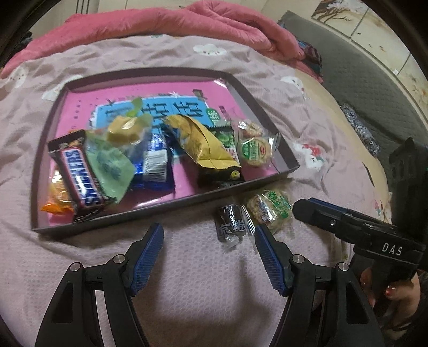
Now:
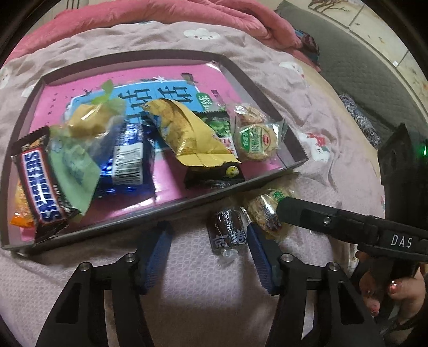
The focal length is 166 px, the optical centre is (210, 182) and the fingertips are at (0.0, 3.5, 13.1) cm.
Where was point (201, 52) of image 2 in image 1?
[209, 70]
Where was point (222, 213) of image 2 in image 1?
[226, 206]
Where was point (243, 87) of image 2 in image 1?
[246, 104]
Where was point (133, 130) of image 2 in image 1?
[157, 139]
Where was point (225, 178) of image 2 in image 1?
[229, 180]
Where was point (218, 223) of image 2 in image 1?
[223, 215]
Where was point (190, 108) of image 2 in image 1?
[201, 122]
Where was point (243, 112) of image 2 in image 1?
[245, 127]
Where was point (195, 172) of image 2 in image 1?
[206, 174]
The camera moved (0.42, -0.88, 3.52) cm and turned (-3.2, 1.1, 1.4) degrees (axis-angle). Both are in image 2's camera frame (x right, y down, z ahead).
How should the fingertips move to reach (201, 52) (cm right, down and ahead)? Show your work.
Match in image 1: (209, 70)
Lens distortion: too large to triangulate
Depth ~ 20.6 cm
Right of the camera ~ -1.6 cm
Down from the camera ~ -21.1 cm
Offset = (right, down, depth) - fingertips = (-1.6, -21.1, 20.6) - (0.0, 3.5, 13.1) = (-1.6, -24.6, 7.5) cm
If I closed now, would that point be between the fingertips? no
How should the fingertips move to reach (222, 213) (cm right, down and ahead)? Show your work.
Match in image 1: (226, 206)
Lens distortion: small
Without the rotation = (226, 206) rotated by (3.2, -1.1, -1.4) degrees = (223, 196)
Parallax in y = 196 - 213 = -17 px
Pixels from centre = 196 - 182 = 14 px
Depth = (focal length * move down - pixels from centre * move ahead) / parallax = (166 * (-0.88) - 14 * 3.52) / (-17) = (-146.08 - 49.28) / (-17) = -195.36 / (-17) = 11.5 cm
Right of the camera = (x - centre x) * depth / focal length = (222 - 210) * 11.5 / 166 = 0.8 cm
Down from the camera = (y - centre y) * depth / focal length = (213 - 182) * 11.5 / 166 = 2.1 cm
Offset = (right, down, depth) - fingertips = (0.8, 2.1, 11.5) - (0.0, 3.5, 13.1) = (0.8, -1.4, -1.6) cm
If I closed now, would that point be between the fingertips? maybe
